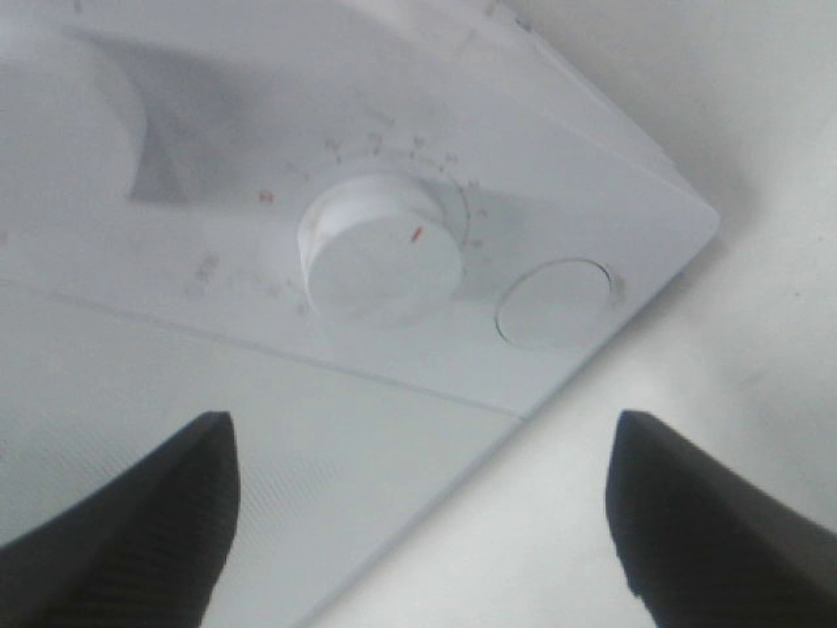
Q: For alignment with the round button near <556, 301>, would you move the gripper left or right? Answer "skip" if you can't see it.
A: right
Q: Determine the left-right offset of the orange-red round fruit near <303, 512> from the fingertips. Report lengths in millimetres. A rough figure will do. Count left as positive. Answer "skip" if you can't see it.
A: skip
